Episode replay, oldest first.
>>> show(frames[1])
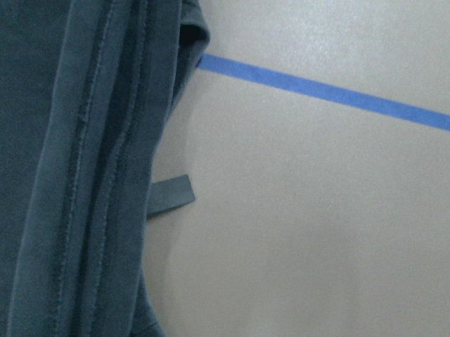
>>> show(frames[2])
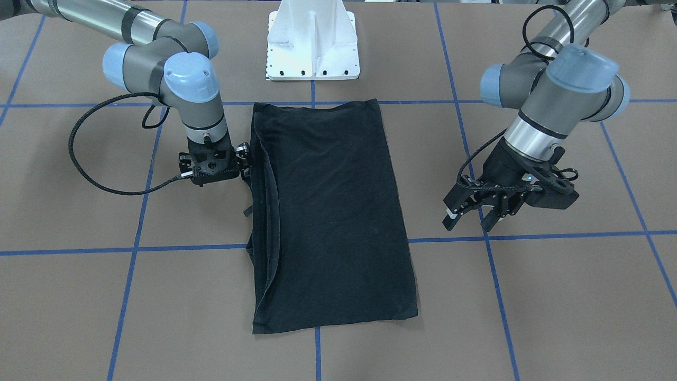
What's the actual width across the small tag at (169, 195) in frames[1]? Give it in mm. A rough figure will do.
17 mm.
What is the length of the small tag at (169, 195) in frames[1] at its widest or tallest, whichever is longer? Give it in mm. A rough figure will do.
26 mm.
